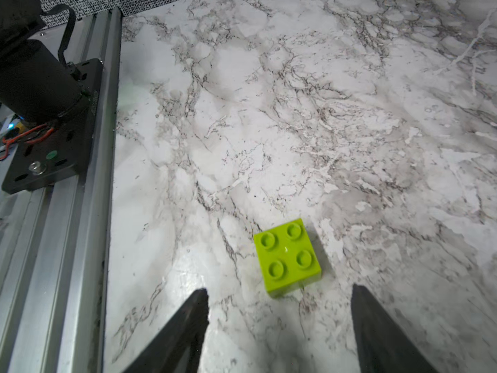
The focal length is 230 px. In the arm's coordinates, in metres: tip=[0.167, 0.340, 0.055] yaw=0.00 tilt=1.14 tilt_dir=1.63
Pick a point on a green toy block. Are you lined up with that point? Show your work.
Green toy block: at (289, 262)
Going straight down, the gripper lands at: (288, 321)
Error right in the image: about 0.002 m
Error up in the image: about 0.025 m
Image right, in the arm's axes = (cos(yaw), sin(yaw)) = (cos(0.00), sin(0.00)) = (1.000, 0.000)
Image up, in the arm's axes = (-sin(yaw), cos(yaw)) = (0.000, 1.000)
Move = error right * image right + error up * image up = 0.002 * (1.000, 0.000) + 0.025 * (0.000, 1.000) = (0.002, 0.025) m
Goal = tip + move = (0.167, 0.340) + (0.002, 0.025) = (0.169, 0.365) m
Length of the move = sqrt(0.002^2 + 0.025^2) = 0.025 m
Lined up (within 0.02 m)? 0.025 >= 0.02, so no
